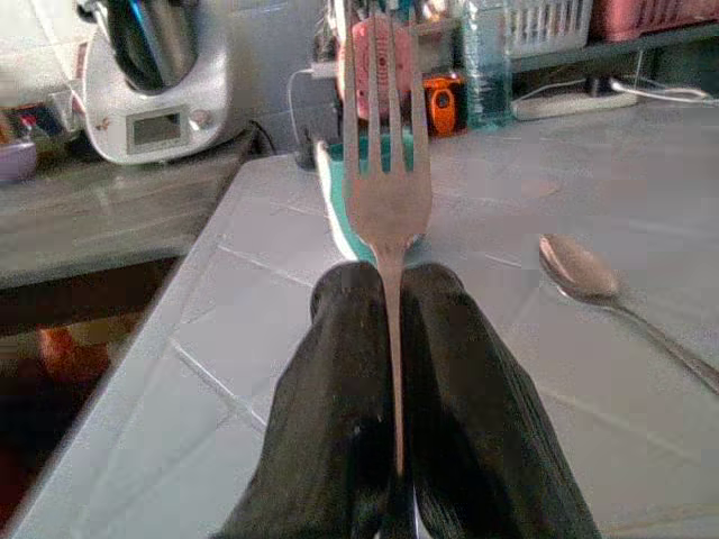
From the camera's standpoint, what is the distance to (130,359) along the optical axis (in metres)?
0.320

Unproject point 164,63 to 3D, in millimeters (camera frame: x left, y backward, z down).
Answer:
(358, -834, -366)

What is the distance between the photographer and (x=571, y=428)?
21.3 centimetres

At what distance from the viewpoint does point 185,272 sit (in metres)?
0.436

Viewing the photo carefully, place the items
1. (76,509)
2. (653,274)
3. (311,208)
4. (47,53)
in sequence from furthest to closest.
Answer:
1. (47,53)
2. (311,208)
3. (653,274)
4. (76,509)

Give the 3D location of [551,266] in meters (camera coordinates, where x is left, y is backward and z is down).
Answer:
(-0.133, -0.318, 0.002)

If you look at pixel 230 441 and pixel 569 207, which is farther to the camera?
pixel 569 207

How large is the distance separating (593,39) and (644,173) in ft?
1.454

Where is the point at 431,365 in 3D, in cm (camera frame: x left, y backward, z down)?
(-1.0, -6.6, 1.5)

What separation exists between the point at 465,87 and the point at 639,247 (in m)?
0.445

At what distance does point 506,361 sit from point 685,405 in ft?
0.666

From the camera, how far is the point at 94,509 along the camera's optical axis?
8.44 inches

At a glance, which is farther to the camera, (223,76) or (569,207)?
(223,76)

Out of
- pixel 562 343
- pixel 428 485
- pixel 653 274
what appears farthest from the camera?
pixel 653 274

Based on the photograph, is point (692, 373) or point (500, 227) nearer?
point (692, 373)

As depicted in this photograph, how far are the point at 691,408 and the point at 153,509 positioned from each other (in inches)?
9.99

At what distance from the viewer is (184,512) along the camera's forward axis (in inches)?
8.09

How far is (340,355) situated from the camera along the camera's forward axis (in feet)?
0.217

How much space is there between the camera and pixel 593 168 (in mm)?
496

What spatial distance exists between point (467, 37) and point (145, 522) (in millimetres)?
697

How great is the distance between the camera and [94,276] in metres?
0.526

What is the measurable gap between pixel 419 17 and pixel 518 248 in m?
0.705

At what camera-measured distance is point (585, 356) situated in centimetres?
25.2
